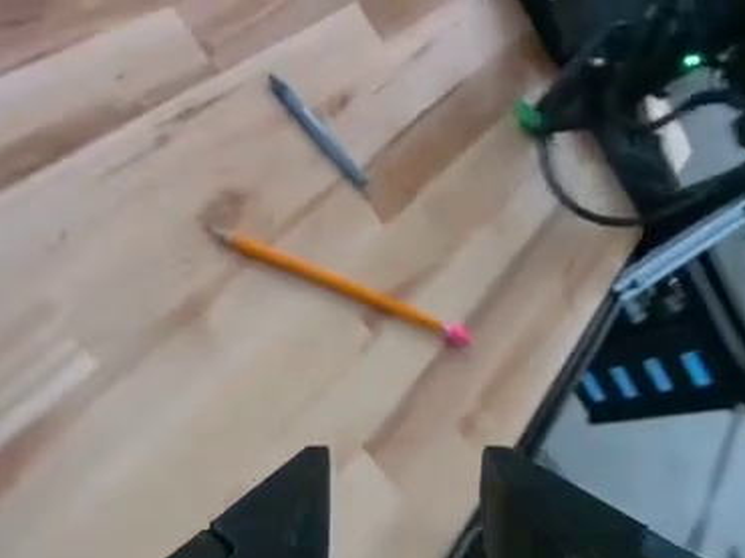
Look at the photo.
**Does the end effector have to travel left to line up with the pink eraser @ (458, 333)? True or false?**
False

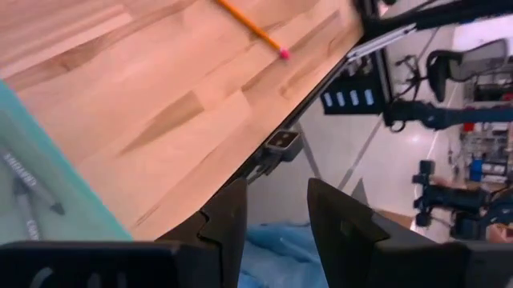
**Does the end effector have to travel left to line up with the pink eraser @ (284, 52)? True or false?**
False

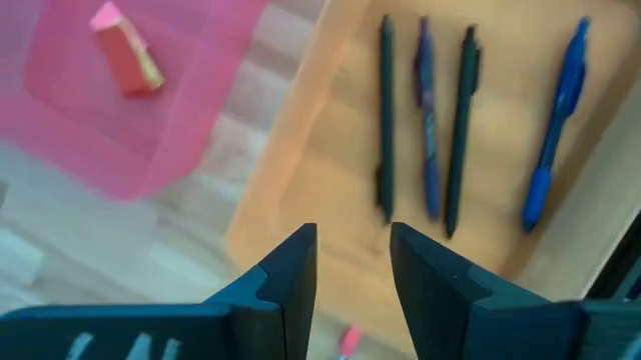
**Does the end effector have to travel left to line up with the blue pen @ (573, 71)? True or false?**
False

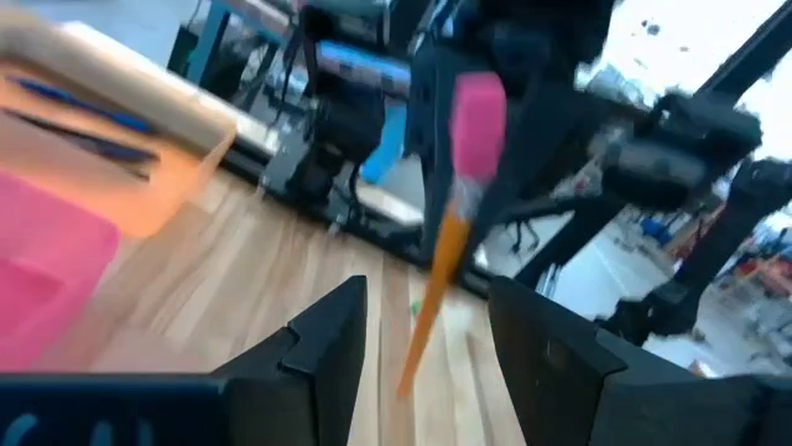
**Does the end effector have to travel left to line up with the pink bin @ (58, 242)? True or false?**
True

